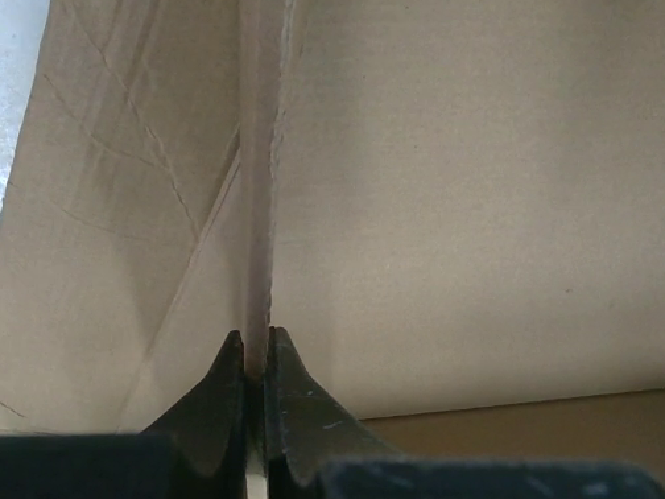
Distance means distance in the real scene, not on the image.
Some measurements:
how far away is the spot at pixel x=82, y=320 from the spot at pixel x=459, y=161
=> Approx. 13.1 centimetres
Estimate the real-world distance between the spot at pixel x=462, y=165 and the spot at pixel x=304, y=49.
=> Approx. 5.9 centimetres
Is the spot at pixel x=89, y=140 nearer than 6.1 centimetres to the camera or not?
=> No
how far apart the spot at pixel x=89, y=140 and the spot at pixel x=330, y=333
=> Approx. 10.1 centimetres
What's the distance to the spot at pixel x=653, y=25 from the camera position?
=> Approx. 16.4 centimetres
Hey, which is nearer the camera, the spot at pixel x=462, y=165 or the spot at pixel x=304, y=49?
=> The spot at pixel x=304, y=49
